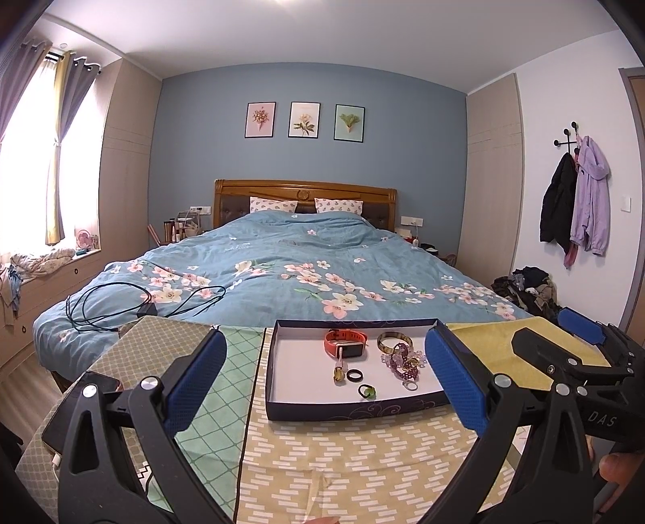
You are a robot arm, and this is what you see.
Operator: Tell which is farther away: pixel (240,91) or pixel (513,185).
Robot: Pixel (240,91) is deeper.
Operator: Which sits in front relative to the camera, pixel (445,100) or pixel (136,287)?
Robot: Pixel (136,287), it seems.
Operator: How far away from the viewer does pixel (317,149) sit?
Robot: I'd say 2.29 m.
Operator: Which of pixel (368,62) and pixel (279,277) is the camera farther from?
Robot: pixel (368,62)
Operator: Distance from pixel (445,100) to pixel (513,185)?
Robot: About 1.32 m, straight-line.
